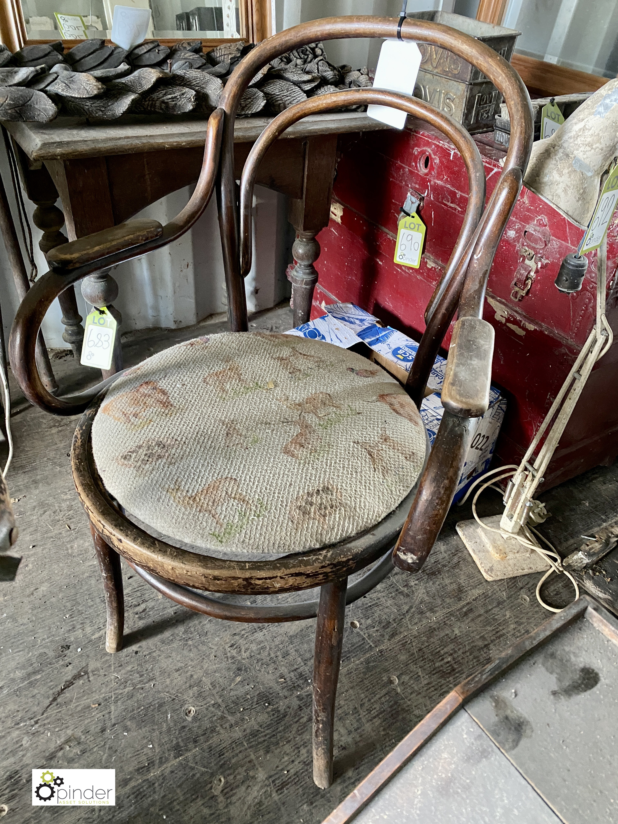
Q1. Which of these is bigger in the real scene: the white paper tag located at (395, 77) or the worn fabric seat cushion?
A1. The worn fabric seat cushion.

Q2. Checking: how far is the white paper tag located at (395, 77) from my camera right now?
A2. ~36.0 inches.

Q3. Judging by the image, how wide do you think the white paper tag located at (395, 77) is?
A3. ~2.0 inches.

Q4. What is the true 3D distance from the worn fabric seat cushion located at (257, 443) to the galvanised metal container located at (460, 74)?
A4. ~30.9 inches.

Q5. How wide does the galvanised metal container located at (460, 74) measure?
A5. ~8.1 inches.

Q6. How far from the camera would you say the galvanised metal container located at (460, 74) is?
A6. ~47.7 inches.

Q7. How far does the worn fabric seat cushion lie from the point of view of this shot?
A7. ~31.6 inches.

